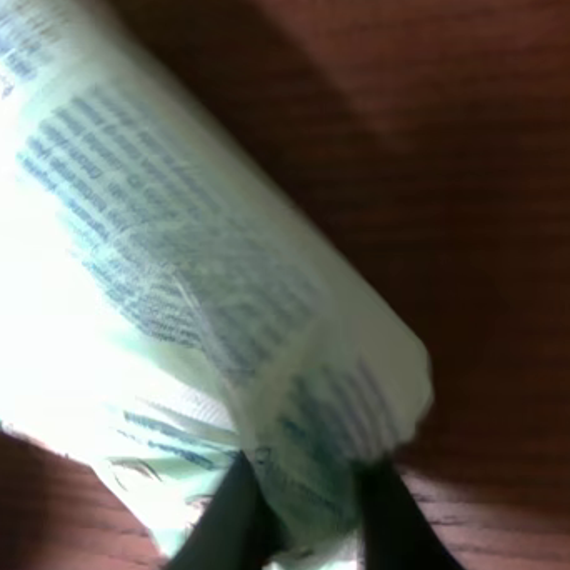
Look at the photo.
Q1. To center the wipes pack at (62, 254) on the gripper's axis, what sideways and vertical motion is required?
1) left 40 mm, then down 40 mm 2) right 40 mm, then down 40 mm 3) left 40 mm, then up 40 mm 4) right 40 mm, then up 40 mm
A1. 3

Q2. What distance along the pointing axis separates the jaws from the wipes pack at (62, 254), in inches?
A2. 0.5 in

